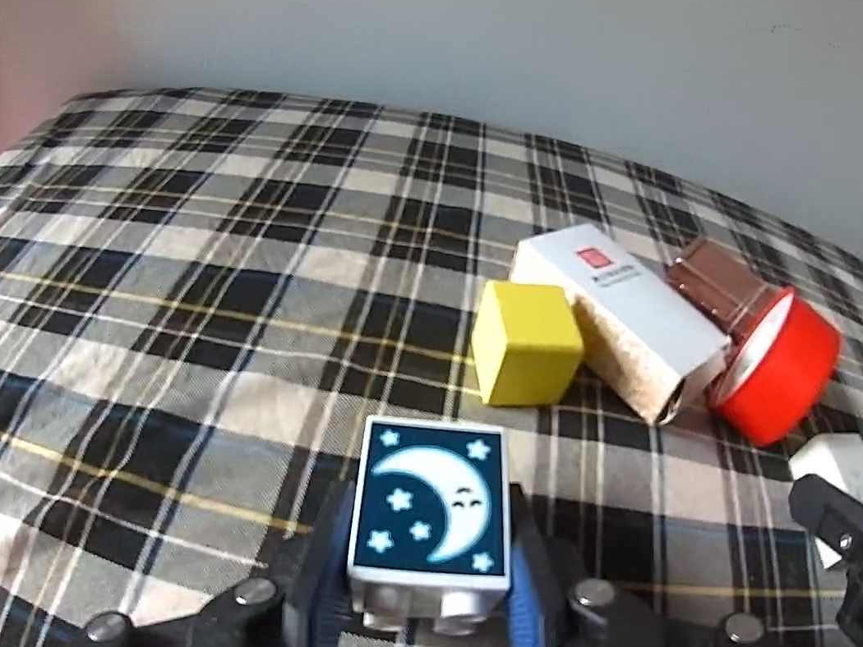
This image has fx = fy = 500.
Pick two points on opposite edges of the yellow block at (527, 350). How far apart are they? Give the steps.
Physical size ≈ 3.7 cm
Edges: (527, 284), (527, 405)
Apparent size = 405 - 284 = 121 px
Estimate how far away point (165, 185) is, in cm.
21.6
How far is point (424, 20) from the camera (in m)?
0.273
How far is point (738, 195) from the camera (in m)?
0.319
